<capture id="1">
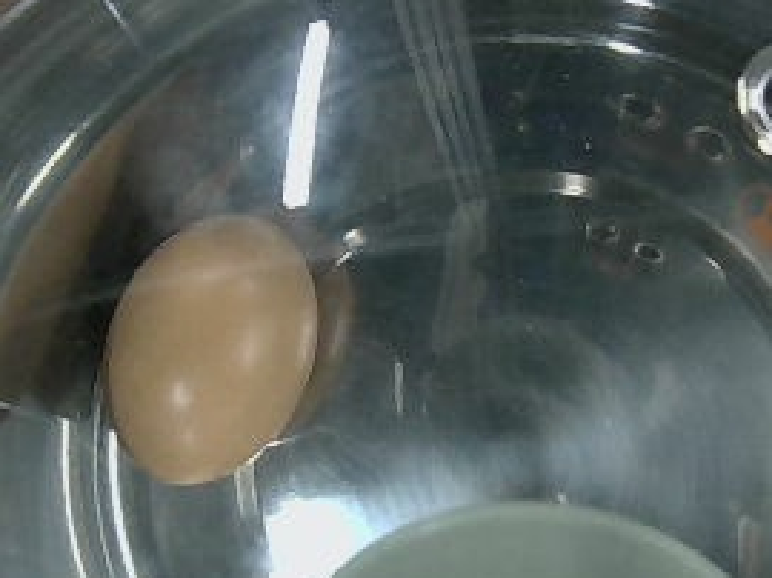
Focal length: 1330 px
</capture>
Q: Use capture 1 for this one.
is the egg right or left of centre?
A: left
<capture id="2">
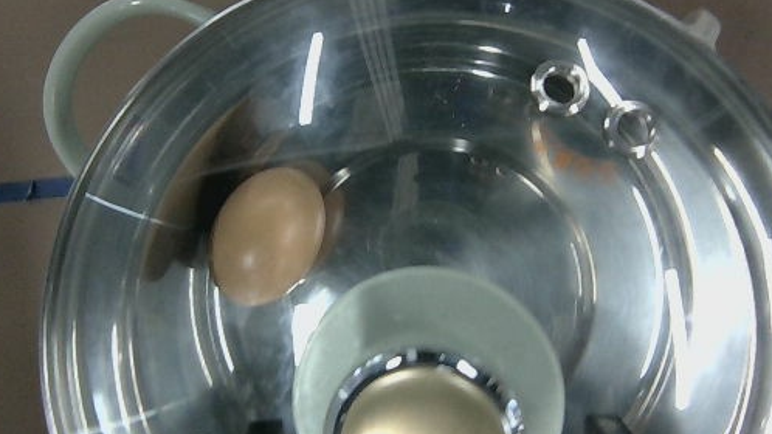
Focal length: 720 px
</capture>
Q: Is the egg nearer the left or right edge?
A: left
